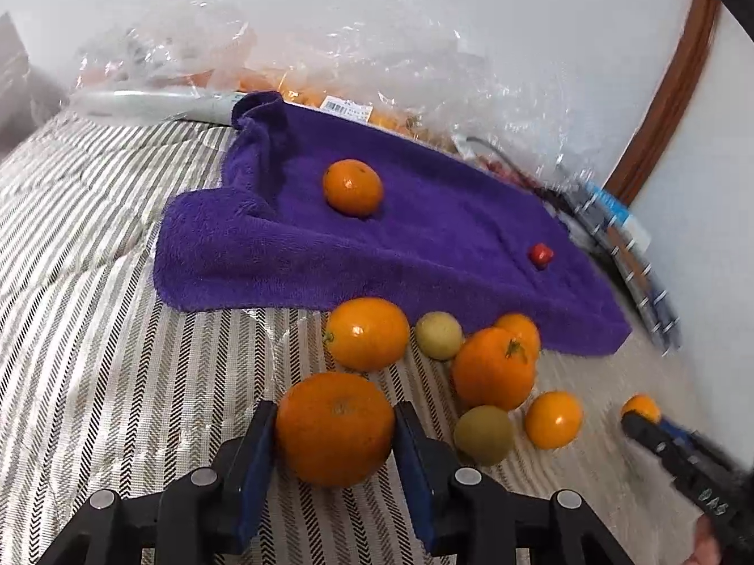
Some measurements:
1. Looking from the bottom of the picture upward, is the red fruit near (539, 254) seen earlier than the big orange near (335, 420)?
no
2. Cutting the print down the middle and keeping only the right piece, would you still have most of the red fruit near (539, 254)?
yes
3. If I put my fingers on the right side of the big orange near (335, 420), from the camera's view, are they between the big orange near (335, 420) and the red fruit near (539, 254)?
yes
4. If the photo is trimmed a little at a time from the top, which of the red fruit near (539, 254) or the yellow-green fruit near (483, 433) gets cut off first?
the red fruit
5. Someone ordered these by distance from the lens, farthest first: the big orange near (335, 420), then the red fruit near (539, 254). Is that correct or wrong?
wrong
